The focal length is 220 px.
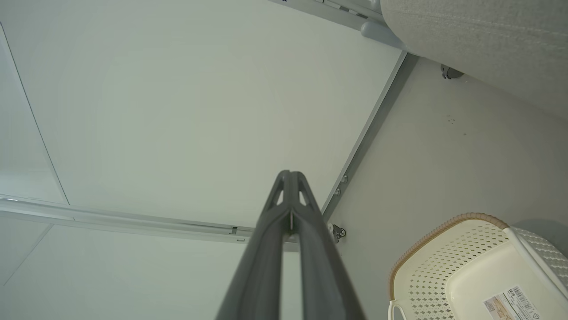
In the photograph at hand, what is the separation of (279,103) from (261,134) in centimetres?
13.7

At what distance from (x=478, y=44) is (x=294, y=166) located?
741 millimetres

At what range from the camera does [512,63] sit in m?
0.184

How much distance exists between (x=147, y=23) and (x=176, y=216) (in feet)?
2.645

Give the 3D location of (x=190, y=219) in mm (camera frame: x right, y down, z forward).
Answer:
(-455, 299, 1064)

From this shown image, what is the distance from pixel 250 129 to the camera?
81.2 cm

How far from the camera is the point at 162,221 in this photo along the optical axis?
1.021 metres

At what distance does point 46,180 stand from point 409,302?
52.82 inches

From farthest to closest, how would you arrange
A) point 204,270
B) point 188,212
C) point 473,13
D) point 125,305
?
point 188,212
point 204,270
point 125,305
point 473,13

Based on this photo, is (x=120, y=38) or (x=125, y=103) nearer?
(x=120, y=38)

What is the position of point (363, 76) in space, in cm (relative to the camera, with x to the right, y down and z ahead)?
(26.7, -27.6, 72.5)

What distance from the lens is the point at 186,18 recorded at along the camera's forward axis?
0.604 metres

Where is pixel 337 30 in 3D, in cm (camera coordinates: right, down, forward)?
(16.2, -38.2, 64.7)

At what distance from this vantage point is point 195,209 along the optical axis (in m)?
1.025

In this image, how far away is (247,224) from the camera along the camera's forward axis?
1109 mm

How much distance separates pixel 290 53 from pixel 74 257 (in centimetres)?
109.6

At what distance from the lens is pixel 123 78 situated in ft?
2.217

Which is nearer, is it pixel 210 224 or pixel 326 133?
pixel 326 133

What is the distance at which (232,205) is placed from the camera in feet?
3.373

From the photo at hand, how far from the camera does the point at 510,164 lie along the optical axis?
1.369 feet

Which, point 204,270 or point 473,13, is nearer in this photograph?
point 473,13

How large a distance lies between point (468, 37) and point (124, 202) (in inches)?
48.31

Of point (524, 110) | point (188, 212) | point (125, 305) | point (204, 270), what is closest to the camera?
point (524, 110)
